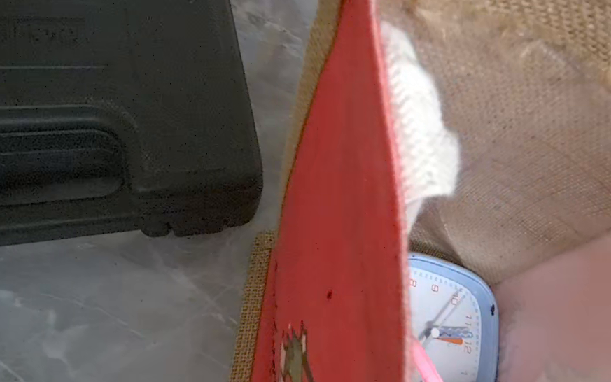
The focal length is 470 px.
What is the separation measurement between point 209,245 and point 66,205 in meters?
0.082

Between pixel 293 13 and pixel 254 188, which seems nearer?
pixel 254 188

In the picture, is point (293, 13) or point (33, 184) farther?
point (293, 13)

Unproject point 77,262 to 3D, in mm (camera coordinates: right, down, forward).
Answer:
(-132, 42, 304)

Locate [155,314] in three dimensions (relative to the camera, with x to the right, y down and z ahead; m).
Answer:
(-0.088, 0.072, 0.297)

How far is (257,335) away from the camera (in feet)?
0.974

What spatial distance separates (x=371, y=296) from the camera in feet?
0.276

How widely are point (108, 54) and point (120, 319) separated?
0.460 ft

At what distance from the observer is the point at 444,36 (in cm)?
13.6

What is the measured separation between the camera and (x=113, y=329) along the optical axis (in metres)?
0.290

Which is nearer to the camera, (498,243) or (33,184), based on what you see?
(498,243)

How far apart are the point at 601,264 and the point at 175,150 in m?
0.231

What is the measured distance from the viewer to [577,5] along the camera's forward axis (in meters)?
0.119

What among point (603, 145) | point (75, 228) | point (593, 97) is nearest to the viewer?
point (593, 97)

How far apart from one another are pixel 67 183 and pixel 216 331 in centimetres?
11.6

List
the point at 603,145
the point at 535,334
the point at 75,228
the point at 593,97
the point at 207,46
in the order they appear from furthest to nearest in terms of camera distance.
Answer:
the point at 207,46 > the point at 75,228 > the point at 535,334 > the point at 603,145 > the point at 593,97

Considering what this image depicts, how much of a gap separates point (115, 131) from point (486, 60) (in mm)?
204

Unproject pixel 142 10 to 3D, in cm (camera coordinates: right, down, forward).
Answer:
(-9.1, -9.6, 30.9)

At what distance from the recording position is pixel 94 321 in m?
0.290

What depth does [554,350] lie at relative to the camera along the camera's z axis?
230mm

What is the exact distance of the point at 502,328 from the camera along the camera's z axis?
0.280 meters

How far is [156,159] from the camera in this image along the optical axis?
270 millimetres

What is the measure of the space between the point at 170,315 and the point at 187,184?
0.081m
